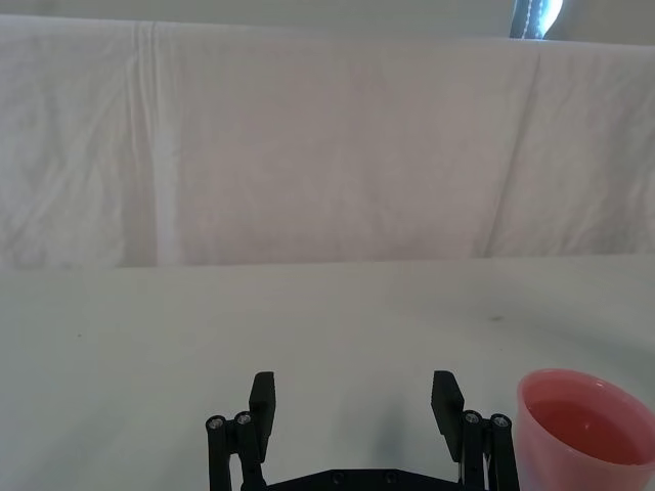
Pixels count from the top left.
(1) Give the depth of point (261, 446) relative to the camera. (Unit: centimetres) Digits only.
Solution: 15
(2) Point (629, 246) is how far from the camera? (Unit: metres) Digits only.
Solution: 0.71
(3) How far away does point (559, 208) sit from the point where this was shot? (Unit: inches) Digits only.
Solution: 26
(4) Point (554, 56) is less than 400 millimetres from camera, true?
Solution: no
